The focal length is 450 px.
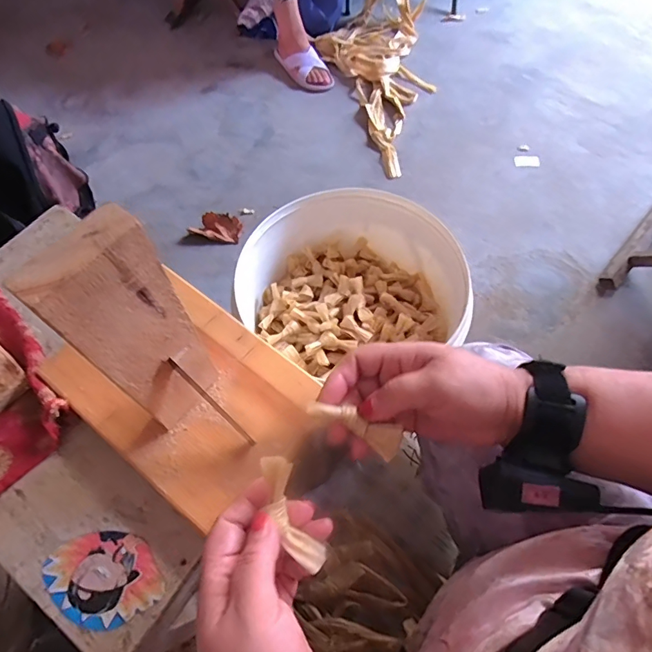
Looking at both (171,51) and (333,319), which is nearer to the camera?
(333,319)

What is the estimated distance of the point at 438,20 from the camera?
1.325m

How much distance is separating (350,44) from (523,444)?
51.12 inches

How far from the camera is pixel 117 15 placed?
136.9cm

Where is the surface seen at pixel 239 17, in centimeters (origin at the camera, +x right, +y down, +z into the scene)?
(-24.7, -88.5, 129.2)

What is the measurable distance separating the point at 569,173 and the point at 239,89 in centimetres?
87.1

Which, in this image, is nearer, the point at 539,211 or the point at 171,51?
the point at 539,211

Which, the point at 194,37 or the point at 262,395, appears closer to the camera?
the point at 262,395

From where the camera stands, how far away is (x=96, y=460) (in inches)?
14.19

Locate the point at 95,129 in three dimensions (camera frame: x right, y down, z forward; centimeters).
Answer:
(-60.1, -51.0, 117.0)

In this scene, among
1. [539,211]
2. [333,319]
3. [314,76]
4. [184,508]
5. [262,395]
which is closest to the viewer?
[184,508]

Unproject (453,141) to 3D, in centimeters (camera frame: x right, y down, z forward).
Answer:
(31.7, -46.0, 112.1)

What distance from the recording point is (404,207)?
0.614 meters

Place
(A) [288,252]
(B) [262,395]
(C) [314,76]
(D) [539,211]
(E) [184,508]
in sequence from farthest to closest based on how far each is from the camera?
(C) [314,76]
(D) [539,211]
(A) [288,252]
(B) [262,395]
(E) [184,508]

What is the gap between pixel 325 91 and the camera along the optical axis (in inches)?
47.65

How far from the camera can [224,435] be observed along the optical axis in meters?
0.347

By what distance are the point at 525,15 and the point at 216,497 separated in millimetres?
1631

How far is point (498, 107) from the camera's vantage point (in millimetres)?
1177

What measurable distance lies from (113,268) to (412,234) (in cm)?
49.7

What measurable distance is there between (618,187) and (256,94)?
3.066 feet

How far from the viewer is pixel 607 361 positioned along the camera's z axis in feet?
2.849

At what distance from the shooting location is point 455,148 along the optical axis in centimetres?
111.3

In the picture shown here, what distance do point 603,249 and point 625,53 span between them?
0.653m
